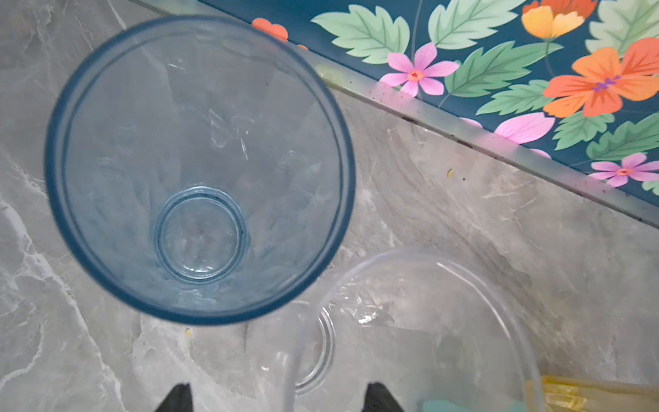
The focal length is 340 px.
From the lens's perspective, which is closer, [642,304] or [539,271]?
[539,271]

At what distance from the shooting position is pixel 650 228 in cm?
39.2

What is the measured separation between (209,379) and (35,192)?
15.1 cm

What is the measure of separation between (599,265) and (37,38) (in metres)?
0.49

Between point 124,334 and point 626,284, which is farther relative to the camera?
point 626,284

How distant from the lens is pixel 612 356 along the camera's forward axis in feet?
1.08

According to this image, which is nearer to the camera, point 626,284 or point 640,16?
point 640,16

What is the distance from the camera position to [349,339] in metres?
0.24

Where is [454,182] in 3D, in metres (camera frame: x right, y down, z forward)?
(0.105, -0.018, 0.307)

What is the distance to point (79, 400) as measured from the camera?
16.9cm

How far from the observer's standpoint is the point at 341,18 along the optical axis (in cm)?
26.6

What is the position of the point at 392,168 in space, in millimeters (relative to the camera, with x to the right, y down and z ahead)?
(50, -29, 285)

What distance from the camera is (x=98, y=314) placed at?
18.2 centimetres

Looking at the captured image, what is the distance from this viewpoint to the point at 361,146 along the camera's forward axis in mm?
278

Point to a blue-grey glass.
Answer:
(200,168)

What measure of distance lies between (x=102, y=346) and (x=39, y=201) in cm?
9.1

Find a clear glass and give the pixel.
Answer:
(417, 324)

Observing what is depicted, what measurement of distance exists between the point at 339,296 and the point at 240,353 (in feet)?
0.25

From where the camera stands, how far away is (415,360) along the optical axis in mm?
255
